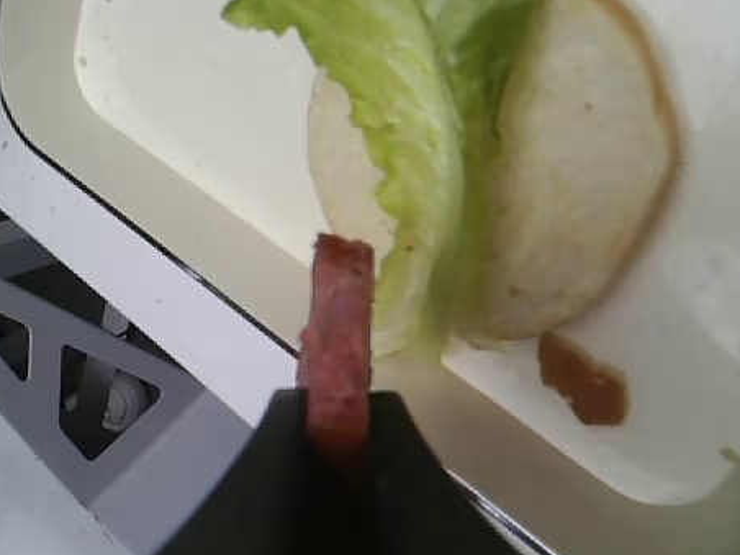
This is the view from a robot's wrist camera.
Q1. Tell me the distance between the camera and the spot at pixel (577,154).
A1. The depth of the spot at pixel (577,154) is 6.8 inches.

Q2. Depth reading at the spot at pixel (655,71)?
A2. The camera sees the spot at pixel (655,71) at a depth of 6.6 inches.

Q3. Are the camera and the spot at pixel (194,347) separated by more than 4.8 inches? Reply YES or NO.
A3. YES

Q4. How much deeper does the spot at pixel (734,223) sit in the image than the spot at pixel (424,527)?
A4. The difference in camera distance, the spot at pixel (734,223) minus the spot at pixel (424,527), is 3.5 inches.

Q5. How far is the spot at pixel (734,223) to the spot at pixel (655,71)?
A5. Going straight from the spot at pixel (734,223) to the spot at pixel (655,71) covers 1.4 inches.

Q6. What is the depth separation between the spot at pixel (388,197) and the spot at pixel (177,63), the farther of the two?
A6. The front-to-back separation from the spot at pixel (388,197) back to the spot at pixel (177,63) is 2.0 inches.

